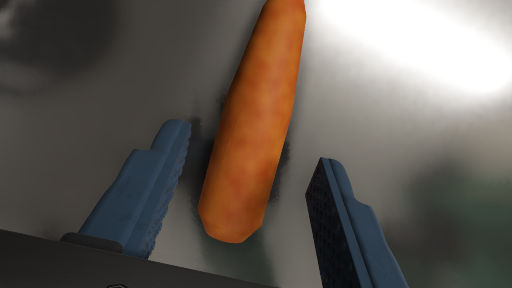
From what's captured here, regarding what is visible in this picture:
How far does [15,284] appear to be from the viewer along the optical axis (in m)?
0.053

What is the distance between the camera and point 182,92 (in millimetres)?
195

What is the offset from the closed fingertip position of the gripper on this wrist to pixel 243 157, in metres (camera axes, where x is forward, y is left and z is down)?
(0.016, 0.004, -0.001)

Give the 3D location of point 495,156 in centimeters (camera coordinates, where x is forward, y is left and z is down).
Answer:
(21.5, -14.0, 0.7)

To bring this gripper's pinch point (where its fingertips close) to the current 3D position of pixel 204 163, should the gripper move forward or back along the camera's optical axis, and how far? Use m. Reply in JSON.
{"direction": "forward", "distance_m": 0.048}

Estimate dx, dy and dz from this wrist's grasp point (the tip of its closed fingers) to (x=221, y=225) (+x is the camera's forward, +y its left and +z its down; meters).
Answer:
(0.019, 0.014, 0.031)

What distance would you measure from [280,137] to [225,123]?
0.027m

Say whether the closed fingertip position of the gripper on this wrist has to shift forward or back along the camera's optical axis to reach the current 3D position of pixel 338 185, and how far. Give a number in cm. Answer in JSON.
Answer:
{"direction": "back", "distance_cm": 2.0}

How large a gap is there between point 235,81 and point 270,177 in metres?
0.049

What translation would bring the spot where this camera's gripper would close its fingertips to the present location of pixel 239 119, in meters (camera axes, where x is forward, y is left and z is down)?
(0.016, 0.006, -0.018)

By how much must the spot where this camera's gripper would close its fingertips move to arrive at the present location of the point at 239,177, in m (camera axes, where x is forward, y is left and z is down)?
(0.017, 0.006, 0.009)

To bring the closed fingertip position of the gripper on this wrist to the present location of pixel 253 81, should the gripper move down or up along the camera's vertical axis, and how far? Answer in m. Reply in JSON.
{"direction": "up", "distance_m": 0.035}

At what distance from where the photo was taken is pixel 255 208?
6.86 inches

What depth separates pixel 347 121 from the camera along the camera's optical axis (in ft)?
0.673

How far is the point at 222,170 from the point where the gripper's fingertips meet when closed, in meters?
0.024

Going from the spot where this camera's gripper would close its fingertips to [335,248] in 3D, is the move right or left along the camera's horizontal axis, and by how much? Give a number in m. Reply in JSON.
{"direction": "right", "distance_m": 0.026}

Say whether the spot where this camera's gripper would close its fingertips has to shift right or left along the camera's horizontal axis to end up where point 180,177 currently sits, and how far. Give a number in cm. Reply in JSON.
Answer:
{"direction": "left", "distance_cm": 3.9}

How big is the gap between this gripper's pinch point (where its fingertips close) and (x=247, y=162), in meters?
0.016

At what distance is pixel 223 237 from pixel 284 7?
11.1cm

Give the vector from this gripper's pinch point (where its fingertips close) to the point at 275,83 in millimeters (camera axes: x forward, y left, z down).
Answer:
(15, -11, -34)
